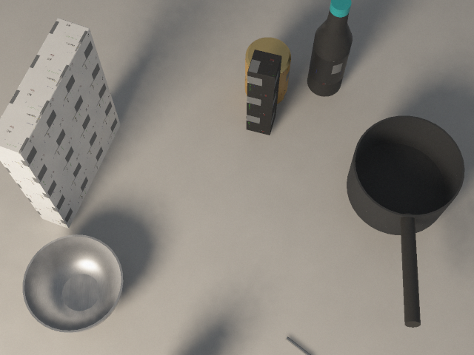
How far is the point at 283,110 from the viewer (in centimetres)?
127.4

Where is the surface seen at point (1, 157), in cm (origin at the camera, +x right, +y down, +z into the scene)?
(-30.9, -2.7, 96.8)

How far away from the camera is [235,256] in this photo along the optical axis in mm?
1173

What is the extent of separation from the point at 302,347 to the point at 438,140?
15.48 inches

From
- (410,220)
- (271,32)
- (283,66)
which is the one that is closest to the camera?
(410,220)

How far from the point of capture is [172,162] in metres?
1.24

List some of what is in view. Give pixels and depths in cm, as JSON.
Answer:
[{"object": "bowl", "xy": [72, 283], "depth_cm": 115.2}, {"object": "box", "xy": [59, 123], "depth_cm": 101.0}]

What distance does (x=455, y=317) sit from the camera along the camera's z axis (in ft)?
3.72

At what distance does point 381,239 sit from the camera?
118.4 cm

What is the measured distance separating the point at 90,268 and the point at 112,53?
1.309 feet

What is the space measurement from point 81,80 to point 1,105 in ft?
1.02

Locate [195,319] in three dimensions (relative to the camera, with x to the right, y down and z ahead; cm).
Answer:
(-6.4, 21.8, 113.4)

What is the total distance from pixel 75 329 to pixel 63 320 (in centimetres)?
3.5

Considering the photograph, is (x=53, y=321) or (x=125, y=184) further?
(x=125, y=184)

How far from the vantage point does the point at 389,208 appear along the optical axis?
120.0cm

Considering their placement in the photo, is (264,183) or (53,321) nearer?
(53,321)

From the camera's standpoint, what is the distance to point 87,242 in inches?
44.62

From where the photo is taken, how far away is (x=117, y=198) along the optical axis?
1.21 metres
